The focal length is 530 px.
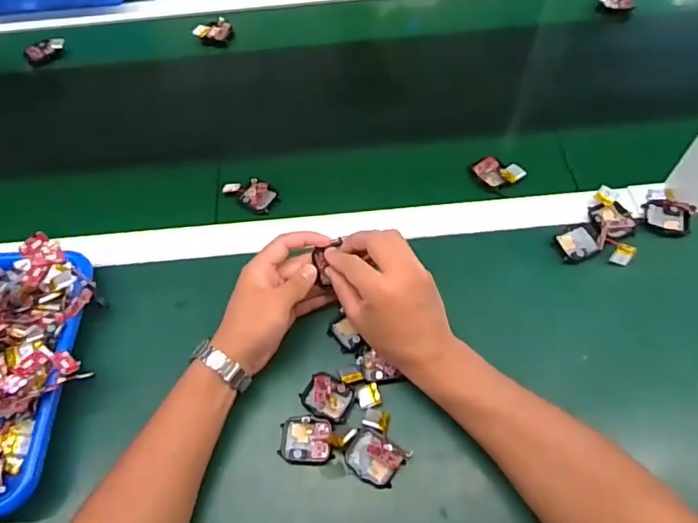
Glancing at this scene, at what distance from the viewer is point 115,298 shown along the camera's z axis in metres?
0.535

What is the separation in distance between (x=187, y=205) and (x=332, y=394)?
42.8 centimetres

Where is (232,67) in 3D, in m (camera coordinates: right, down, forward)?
(-0.173, -0.287, 0.783)

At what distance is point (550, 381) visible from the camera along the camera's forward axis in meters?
0.496

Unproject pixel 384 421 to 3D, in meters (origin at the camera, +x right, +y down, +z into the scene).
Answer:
(0.031, 0.140, 0.463)

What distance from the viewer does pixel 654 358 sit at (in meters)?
0.495

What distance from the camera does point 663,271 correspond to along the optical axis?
20.65 inches

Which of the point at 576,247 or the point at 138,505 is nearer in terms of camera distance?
the point at 138,505

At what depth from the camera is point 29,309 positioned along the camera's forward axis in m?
0.498

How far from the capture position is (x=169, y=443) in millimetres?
421

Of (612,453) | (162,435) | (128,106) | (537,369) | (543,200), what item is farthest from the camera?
(128,106)

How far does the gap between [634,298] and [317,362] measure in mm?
315

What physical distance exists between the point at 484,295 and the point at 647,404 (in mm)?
173

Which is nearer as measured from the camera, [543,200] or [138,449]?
[138,449]

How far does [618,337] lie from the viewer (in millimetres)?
509

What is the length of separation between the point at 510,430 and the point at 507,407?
1.7 centimetres

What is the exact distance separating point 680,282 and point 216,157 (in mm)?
625

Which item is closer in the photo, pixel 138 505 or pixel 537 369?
pixel 138 505

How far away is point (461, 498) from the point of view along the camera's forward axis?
1.425 ft

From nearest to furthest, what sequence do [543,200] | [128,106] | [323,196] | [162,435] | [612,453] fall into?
[612,453]
[162,435]
[543,200]
[128,106]
[323,196]

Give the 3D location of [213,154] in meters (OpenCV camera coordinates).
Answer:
(-0.204, -0.163, 0.799)

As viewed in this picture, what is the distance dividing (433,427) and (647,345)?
8.82 inches

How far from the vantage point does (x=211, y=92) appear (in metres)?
0.774
